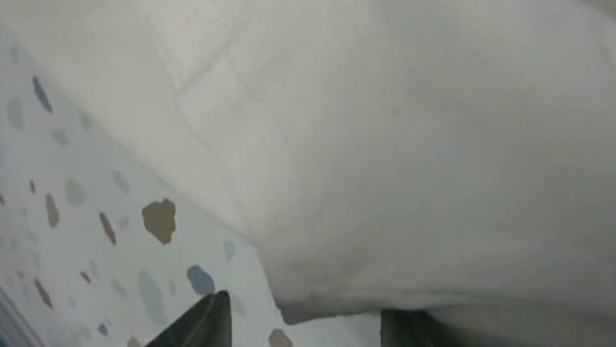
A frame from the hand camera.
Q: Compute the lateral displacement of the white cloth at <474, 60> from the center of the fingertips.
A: Right 2.3 centimeters
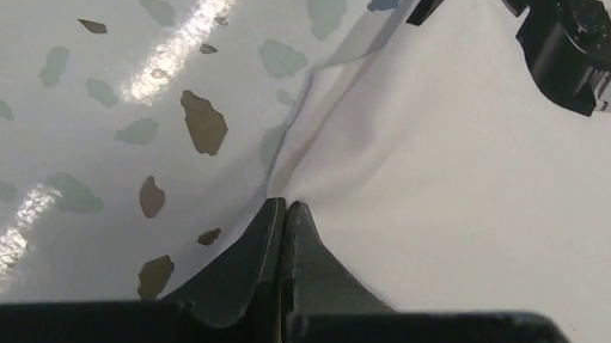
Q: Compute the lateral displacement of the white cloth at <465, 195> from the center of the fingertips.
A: Right 7.1 centimeters
